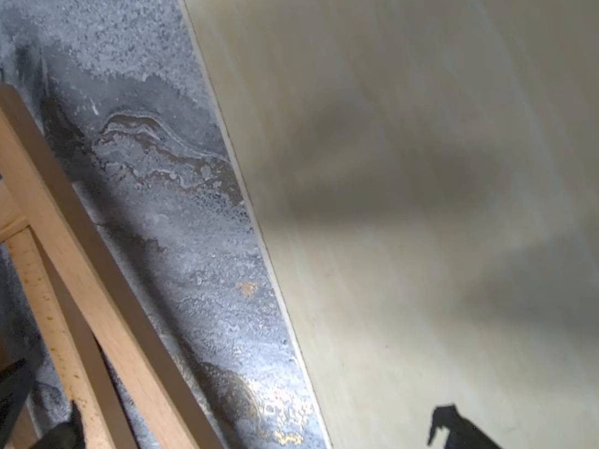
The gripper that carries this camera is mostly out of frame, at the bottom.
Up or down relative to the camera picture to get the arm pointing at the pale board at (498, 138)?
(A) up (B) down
A
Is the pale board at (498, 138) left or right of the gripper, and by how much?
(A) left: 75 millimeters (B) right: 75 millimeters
B
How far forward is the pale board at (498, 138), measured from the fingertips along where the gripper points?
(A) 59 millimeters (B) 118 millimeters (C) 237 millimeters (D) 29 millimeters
A
